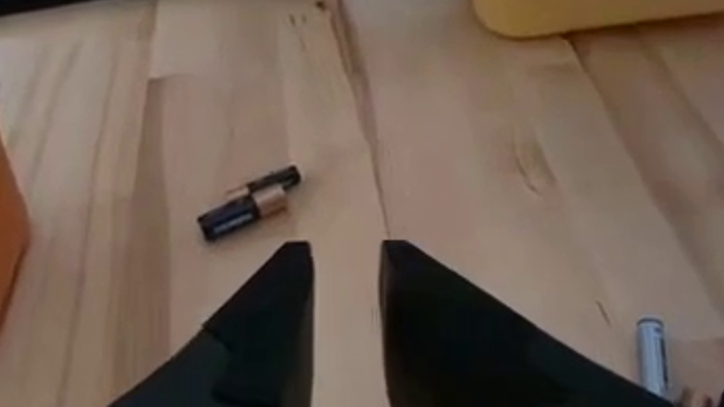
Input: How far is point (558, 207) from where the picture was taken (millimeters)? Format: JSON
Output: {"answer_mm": 357}
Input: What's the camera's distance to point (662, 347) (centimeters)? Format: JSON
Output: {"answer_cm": 29.8}
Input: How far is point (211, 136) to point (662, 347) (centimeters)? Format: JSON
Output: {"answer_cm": 26.1}
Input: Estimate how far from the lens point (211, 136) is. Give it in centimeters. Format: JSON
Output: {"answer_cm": 40.7}
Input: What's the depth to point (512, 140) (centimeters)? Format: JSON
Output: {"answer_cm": 38.9}
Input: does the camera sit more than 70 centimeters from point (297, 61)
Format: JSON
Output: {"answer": false}
